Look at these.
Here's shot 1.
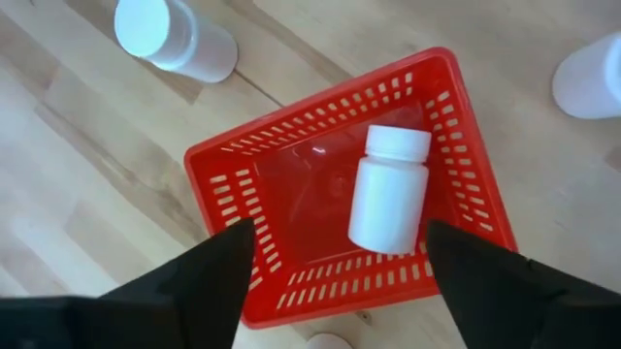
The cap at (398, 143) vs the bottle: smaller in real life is the cap.
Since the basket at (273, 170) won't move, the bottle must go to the left in the image to meet it.
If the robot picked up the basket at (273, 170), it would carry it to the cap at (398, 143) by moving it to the right in the frame.
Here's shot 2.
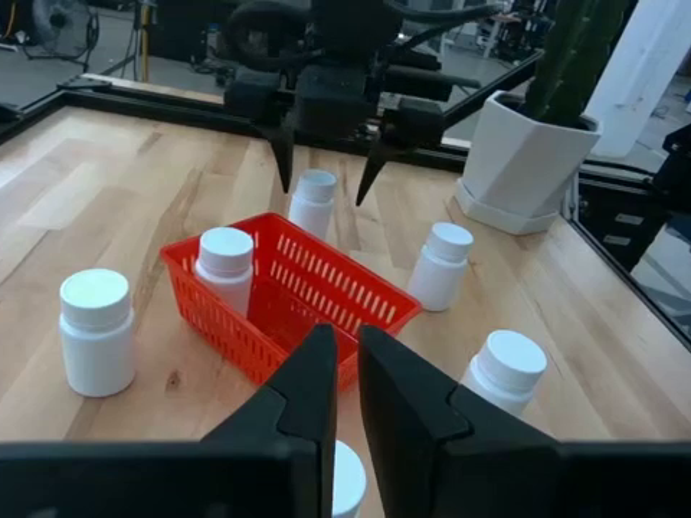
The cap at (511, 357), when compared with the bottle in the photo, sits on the right.
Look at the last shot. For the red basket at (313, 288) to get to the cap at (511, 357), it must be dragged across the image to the right.
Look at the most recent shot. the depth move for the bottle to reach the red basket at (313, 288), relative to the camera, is farther
